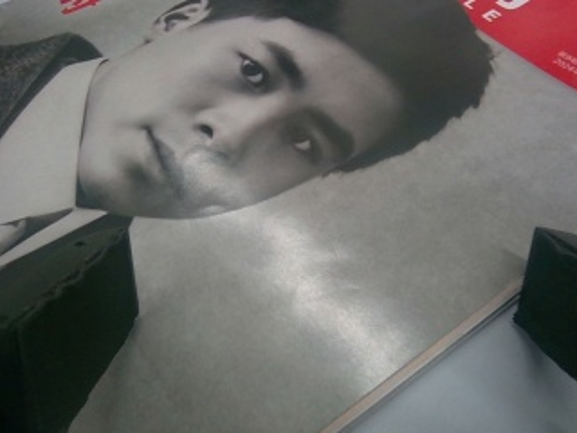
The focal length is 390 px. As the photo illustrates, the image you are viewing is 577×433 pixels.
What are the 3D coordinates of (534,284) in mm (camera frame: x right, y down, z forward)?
(51, 14, 81)

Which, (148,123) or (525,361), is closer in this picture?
(525,361)

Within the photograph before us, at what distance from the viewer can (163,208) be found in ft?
0.35

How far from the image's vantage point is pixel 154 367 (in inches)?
3.40

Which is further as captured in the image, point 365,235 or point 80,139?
point 80,139

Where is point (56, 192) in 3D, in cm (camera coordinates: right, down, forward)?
(-6.5, -0.7, 11.1)

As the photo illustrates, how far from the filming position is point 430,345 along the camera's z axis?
0.10 m

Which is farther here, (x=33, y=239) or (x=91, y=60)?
(x=91, y=60)

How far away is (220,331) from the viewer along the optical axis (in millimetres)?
90

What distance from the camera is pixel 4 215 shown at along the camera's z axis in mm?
106

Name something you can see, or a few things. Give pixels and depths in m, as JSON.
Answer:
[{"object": "cover", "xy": [271, 271], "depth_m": 0.095}]

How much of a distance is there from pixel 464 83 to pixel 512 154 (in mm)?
28

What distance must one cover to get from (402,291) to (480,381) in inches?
1.12

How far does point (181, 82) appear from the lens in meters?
0.14

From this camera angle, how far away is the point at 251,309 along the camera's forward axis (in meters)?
0.09

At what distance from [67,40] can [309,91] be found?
0.345ft

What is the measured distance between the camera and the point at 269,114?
12.5 centimetres

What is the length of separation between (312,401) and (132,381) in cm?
4.3
